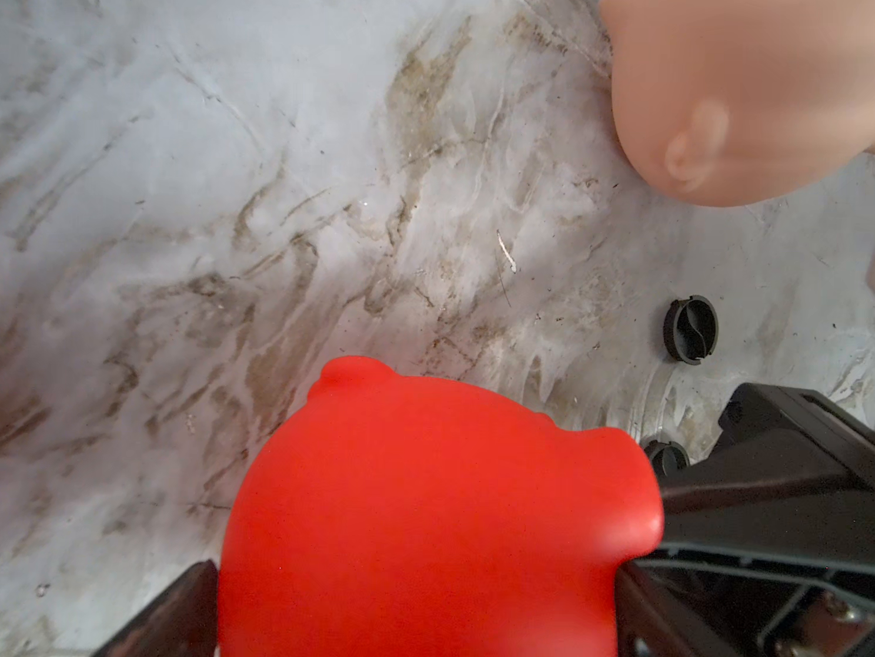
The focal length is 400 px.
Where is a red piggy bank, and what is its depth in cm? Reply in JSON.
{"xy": [436, 526], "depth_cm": 7.8}
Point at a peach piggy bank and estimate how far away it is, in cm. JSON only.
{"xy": [761, 82], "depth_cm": 13.1}
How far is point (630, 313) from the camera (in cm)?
20.9
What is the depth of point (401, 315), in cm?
16.5
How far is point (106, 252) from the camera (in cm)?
12.9
